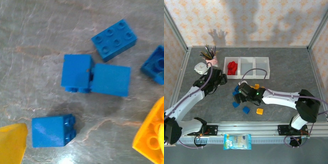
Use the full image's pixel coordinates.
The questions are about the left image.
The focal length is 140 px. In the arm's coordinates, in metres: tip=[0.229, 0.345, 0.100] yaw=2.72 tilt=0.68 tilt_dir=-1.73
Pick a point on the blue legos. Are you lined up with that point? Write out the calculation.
Blue legos: at (114, 38)
Where the gripper would land if lowered vertically: (106, 118)
Error right in the image ≈ 0.015 m
Error up in the image ≈ 0.097 m
Image right, in the arm's axes = (cos(yaw), sin(yaw)) = (cos(2.72), sin(2.72)) = (-0.912, 0.409)
Image up, in the arm's axes = (-sin(yaw), cos(yaw)) = (-0.409, -0.912)
Move = error right × image right + error up × image up = 0.015 × (-0.912, 0.409) + 0.097 × (-0.409, -0.912) = (-0.053, -0.082) m
Goal = tip + move = (0.229, 0.345) + (-0.053, -0.082) = (0.176, 0.263) m
Length of the move = √((-0.053)² + (-0.082)²) = 0.098 m
Lined up (within 0.02 m)? 0.098 ≥ 0.02, so no
